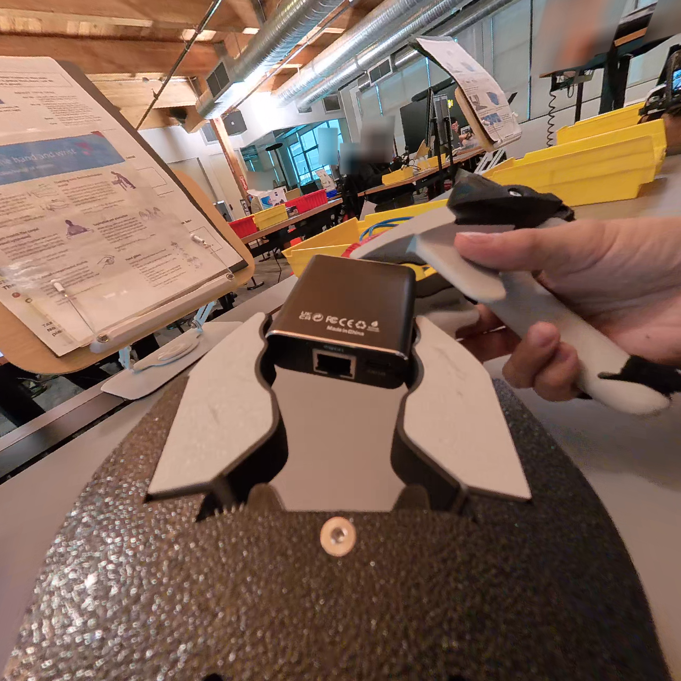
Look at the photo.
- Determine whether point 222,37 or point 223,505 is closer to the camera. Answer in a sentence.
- Between point 222,37 and point 223,505, the one more in the foreground is point 223,505.
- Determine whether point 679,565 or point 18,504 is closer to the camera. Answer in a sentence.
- Between point 679,565 and point 18,504, the one more in the foreground is point 679,565.
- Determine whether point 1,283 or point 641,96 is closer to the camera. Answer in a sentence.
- Between point 1,283 and point 641,96, the one more in the foreground is point 1,283.
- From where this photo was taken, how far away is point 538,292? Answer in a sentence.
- The depth of point 538,292 is 15.8 centimeters.
